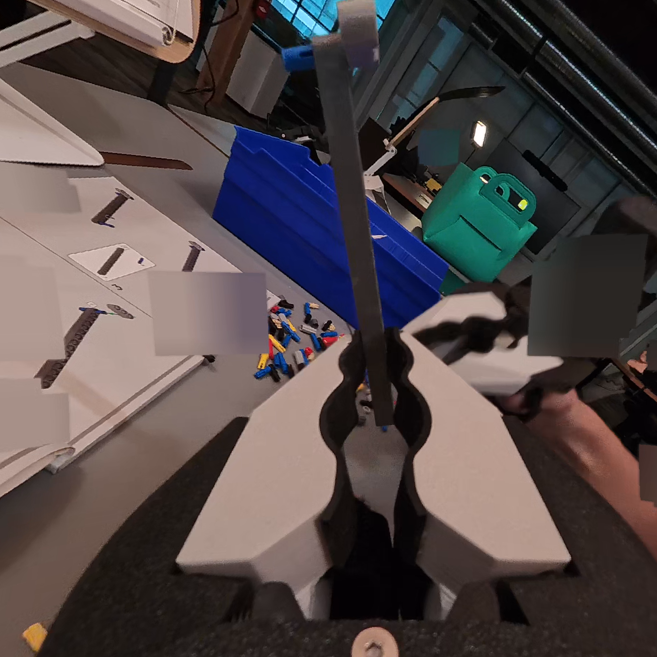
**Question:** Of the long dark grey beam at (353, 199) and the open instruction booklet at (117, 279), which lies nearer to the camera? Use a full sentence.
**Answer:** Measured from the camera, the closer of the long dark grey beam at (353, 199) and the open instruction booklet at (117, 279) is the long dark grey beam.

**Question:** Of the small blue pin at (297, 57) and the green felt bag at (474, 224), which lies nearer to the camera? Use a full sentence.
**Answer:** Measured from the camera, the closer of the small blue pin at (297, 57) and the green felt bag at (474, 224) is the small blue pin.

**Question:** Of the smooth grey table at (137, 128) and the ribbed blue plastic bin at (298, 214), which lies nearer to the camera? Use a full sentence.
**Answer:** Measured from the camera, the closer of the smooth grey table at (137, 128) and the ribbed blue plastic bin at (298, 214) is the ribbed blue plastic bin.

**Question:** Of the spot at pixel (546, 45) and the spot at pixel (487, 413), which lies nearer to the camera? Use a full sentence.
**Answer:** Measured from the camera, the closer of the spot at pixel (546, 45) and the spot at pixel (487, 413) is the spot at pixel (487, 413).

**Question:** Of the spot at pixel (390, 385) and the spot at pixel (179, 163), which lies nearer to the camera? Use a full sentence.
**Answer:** Measured from the camera, the closer of the spot at pixel (390, 385) and the spot at pixel (179, 163) is the spot at pixel (390, 385).

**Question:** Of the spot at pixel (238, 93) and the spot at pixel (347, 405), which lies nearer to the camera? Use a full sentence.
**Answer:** Measured from the camera, the closer of the spot at pixel (238, 93) and the spot at pixel (347, 405) is the spot at pixel (347, 405).

